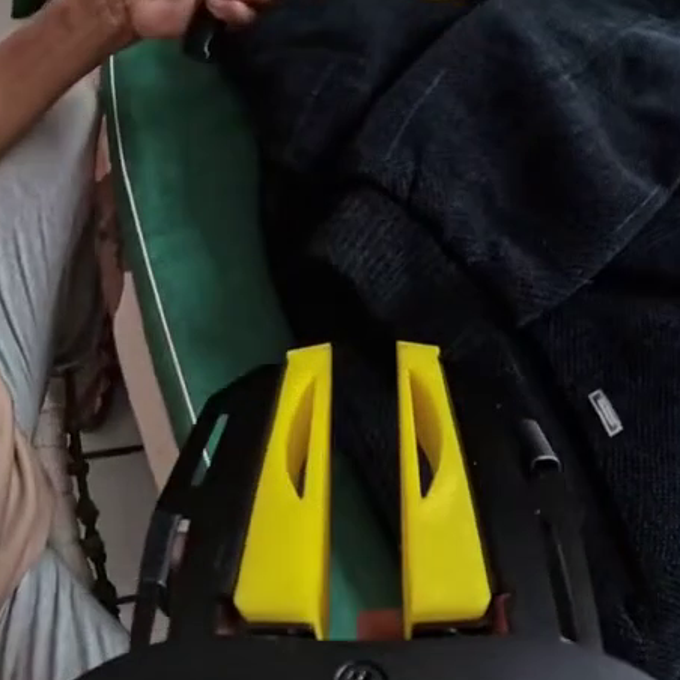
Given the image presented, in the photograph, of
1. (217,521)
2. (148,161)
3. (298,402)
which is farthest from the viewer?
(148,161)

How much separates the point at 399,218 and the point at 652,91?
233 mm

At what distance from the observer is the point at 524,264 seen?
0.658ft

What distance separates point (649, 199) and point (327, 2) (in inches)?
10.39

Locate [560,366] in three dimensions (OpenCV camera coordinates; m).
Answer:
(0.111, 0.012, 0.196)

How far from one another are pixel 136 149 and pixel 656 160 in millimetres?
360

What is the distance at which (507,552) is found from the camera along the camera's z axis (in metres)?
0.062

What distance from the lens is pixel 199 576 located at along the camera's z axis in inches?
2.46

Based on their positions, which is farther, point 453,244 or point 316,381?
point 453,244

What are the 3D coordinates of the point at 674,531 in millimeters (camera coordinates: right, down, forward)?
(162, 92, 152)

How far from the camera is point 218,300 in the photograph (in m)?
0.244

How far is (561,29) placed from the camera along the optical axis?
252 mm

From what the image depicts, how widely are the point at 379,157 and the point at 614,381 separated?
0.544ft

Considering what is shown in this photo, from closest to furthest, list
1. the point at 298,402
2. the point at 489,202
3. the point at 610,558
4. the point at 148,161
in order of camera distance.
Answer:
the point at 298,402
the point at 610,558
the point at 489,202
the point at 148,161

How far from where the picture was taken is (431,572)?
61 mm

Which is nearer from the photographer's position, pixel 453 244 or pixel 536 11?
pixel 453 244

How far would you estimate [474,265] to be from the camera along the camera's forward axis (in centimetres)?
19.8

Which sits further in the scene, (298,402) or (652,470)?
(652,470)

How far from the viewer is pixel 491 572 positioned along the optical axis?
0.198 ft

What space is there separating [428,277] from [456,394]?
0.366 ft

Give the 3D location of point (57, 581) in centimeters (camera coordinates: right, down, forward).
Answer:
(-23.2, 18.8, 26.5)

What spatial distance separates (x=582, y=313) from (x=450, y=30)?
0.720ft

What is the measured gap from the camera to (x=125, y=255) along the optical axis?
0.270 m
